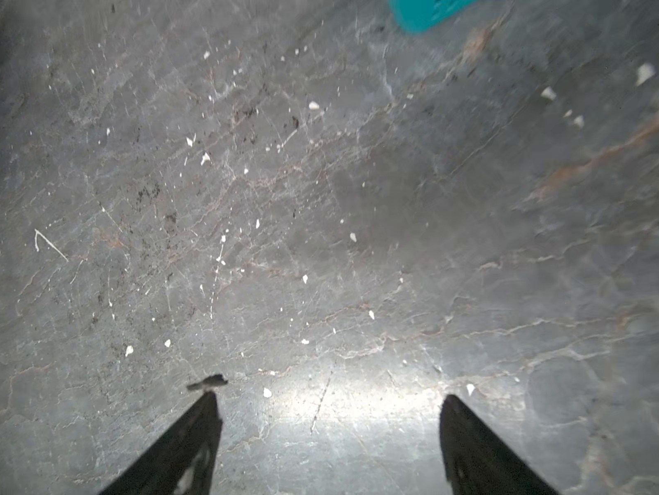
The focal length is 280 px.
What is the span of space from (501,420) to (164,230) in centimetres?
31.3

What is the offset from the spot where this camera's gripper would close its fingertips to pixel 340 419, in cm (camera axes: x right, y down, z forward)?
(0.8, 7.4, 12.0)

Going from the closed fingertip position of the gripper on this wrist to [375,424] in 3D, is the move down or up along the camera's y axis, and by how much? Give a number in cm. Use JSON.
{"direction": "down", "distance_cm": 7.3}

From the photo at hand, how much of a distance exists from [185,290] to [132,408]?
133 mm

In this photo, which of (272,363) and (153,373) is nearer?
(272,363)

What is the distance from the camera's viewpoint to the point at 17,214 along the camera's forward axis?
13.59 inches

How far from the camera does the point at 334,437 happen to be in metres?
0.216

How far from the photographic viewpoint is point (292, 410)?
0.745 feet

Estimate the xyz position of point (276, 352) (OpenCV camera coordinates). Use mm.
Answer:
(-45, 82, 232)

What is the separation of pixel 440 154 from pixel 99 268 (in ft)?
1.153

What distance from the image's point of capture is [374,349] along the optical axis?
0.207m

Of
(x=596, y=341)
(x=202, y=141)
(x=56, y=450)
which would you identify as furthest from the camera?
(x=56, y=450)

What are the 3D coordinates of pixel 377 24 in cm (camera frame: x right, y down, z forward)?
(3.6, -15.7, 20.9)

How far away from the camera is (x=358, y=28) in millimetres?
213

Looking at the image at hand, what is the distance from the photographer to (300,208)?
0.745 ft

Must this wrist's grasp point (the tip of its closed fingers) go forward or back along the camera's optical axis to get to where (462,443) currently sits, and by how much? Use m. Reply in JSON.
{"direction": "back", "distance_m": 0.018}

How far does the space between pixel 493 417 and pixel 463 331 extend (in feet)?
0.180

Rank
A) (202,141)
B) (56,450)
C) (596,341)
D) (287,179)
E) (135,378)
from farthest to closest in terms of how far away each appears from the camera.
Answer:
(56,450), (135,378), (202,141), (287,179), (596,341)

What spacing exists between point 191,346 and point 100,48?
314mm

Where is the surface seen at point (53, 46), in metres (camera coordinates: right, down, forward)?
(-0.322, -0.220, 0.326)

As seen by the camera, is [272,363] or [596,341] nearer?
[596,341]

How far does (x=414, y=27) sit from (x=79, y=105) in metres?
0.358

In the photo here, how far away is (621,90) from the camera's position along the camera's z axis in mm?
163

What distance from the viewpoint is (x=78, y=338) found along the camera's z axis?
1.014 feet

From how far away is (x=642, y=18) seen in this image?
0.527 feet

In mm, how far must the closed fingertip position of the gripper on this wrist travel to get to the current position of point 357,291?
121
